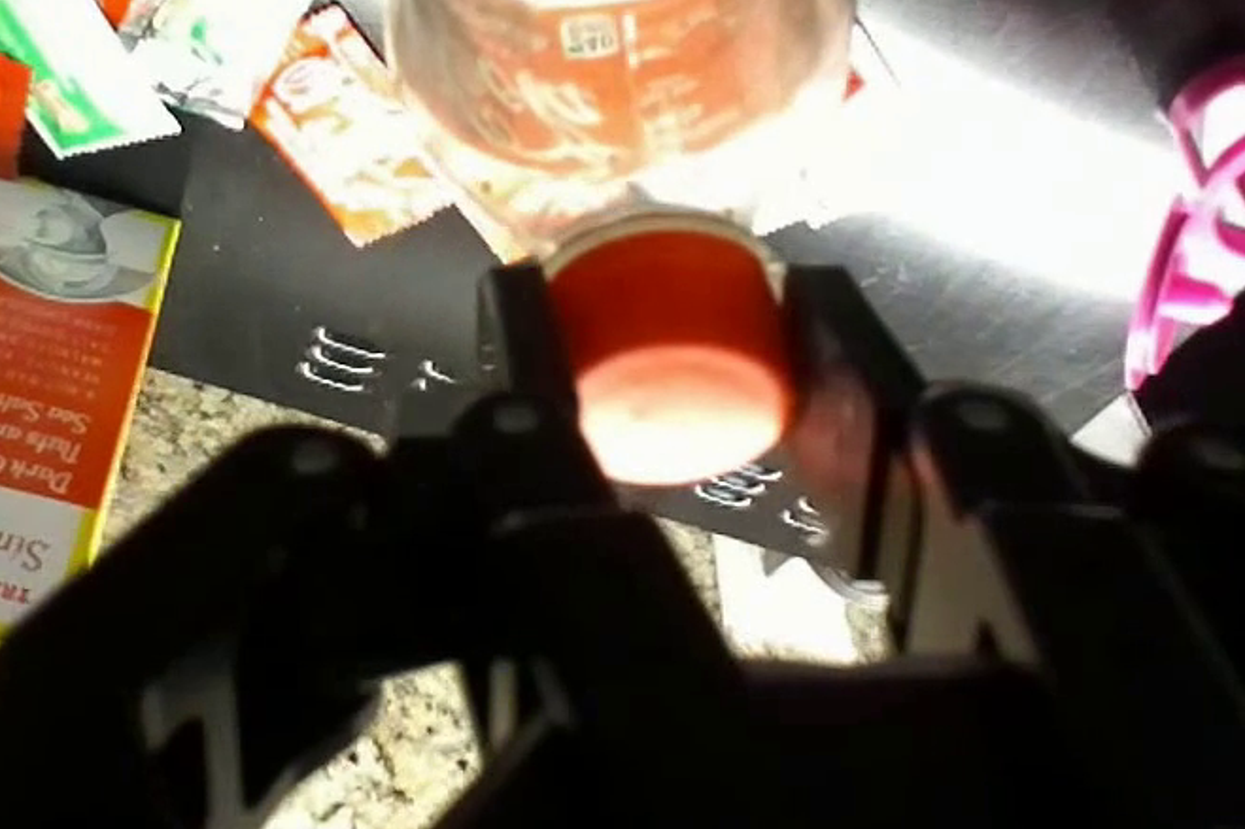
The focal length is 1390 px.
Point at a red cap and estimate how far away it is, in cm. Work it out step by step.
Pixel: (665, 304)
Edges: (645, 218), (707, 479)
Size in the image = sqrt((707 - 645)^2 + (479 - 218)^2) = 268 px
Actual size: about 3.2 cm
Depth = focal length * actual size / size in the image = 1390 * 3.2 / 268 = 16.6 cm
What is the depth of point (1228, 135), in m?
0.375
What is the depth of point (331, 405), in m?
0.516
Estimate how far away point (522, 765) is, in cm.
8.8
